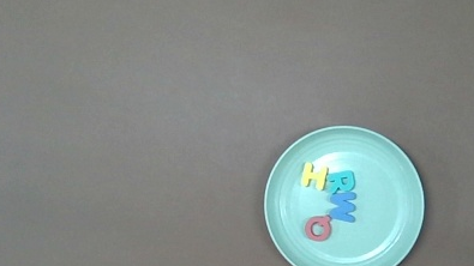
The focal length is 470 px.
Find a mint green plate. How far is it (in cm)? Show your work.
Position in the image: (364, 248)
Endpoints: (288, 149), (400, 261)
Span in the image = √((400 - 288)² + (261 - 149)²) = 158 px
Physical span ≈ 19.9 cm
Distance from the camera = focal length · physical span / span in the image = 470 · 19.9 / 158 = 59.2 cm
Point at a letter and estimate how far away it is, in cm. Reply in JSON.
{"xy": [322, 222], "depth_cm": 60.7}
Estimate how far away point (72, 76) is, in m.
0.66
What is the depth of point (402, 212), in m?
0.58
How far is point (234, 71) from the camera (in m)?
0.62
